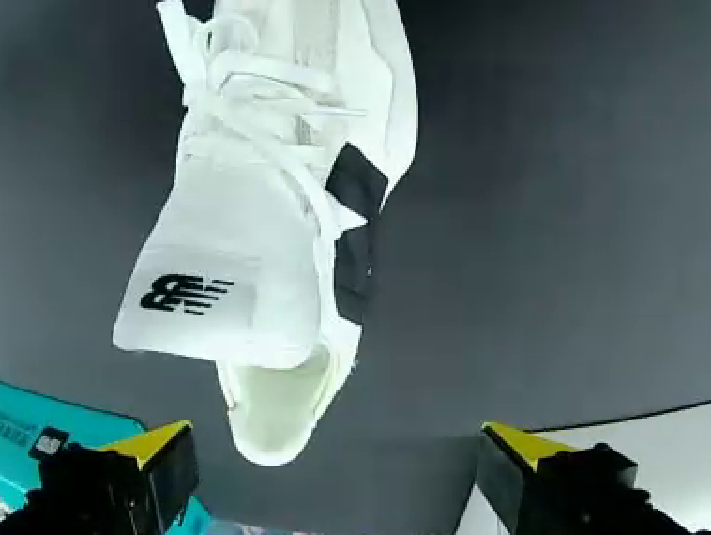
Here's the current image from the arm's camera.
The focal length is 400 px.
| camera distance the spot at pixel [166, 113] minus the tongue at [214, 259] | 12 centimetres. |
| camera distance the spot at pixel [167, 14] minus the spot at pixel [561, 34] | -7 centimetres. |
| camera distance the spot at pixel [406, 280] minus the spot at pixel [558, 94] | 8 centimetres. |
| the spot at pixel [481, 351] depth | 30 centimetres. |
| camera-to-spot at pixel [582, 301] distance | 27 centimetres. |
